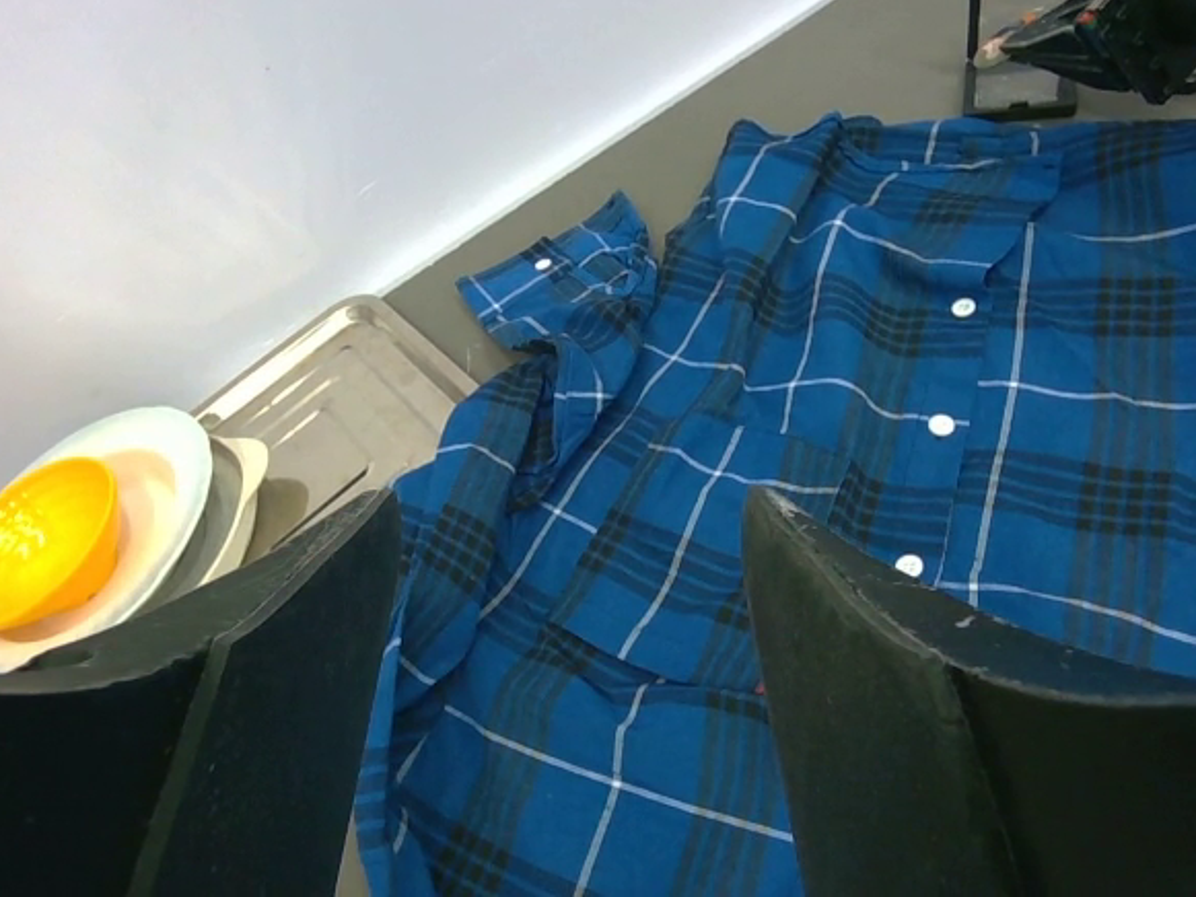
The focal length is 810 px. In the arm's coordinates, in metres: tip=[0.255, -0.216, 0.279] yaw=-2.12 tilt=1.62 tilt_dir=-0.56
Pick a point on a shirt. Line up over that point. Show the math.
Shirt: at (931, 332)
Where the gripper would land: (761, 858)
Offset right in the picture: about 0.139 m
Offset up in the picture: about 0.262 m
Picture right, in the arm's axes = (cos(yaw), sin(yaw)) = (cos(-2.12), sin(-2.12)) = (-0.522, -0.853)
Picture up, in the arm's axes = (-sin(yaw), cos(yaw)) = (0.853, -0.522)
Move = offset right * picture right + offset up * picture up = 0.139 * (-0.522, -0.853) + 0.262 * (0.853, -0.522) = (0.151, -0.255) m
New position = tip + move = (0.255, -0.216) + (0.151, -0.255) = (0.406, -0.471) m
Distance to move = sqrt(0.151^2 + (-0.255)^2) = 0.296 m
Lined up already (within 0.02 m)? 0.296 >= 0.02, so no
